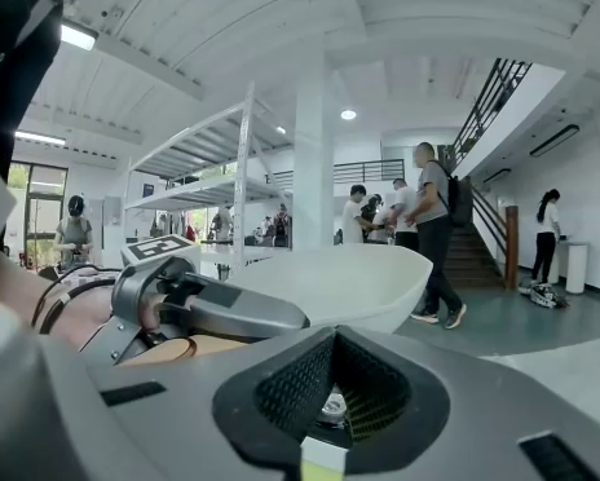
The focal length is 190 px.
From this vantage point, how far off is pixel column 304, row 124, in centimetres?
129.5
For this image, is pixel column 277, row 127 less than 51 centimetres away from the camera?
No.
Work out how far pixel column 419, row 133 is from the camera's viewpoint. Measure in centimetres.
579.0
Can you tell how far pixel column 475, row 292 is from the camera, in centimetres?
207.1
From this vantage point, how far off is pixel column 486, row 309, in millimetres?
1544
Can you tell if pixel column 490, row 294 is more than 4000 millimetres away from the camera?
No.
